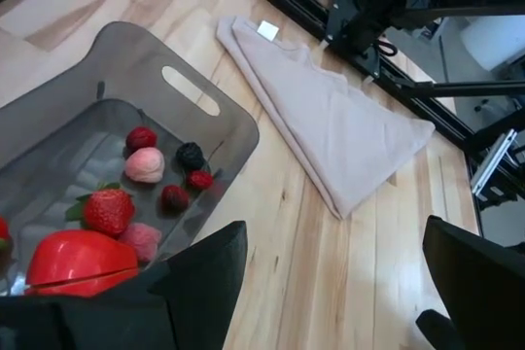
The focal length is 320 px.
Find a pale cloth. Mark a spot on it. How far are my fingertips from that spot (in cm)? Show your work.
Where the fingertips would meet: at (333, 233), depth: about 11.0 cm
Pale cloth: at (354, 141), depth: about 47.0 cm
Forward = object depth - fingertip depth = 47.0 - 11.0 = 36.0 cm
Right of the fingertips: about 6.4 cm
Down from the fingertips: about -7.4 cm
Distance = sqrt(forward^2 + right^2 + down^2) = sqrt(36.0^2 + 6.4^2 + (-7.4)^2) = 37.3 cm
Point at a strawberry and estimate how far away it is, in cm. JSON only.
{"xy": [110, 208], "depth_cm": 21.8}
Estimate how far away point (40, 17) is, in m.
0.279
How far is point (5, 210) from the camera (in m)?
0.211
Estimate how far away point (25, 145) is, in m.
0.232
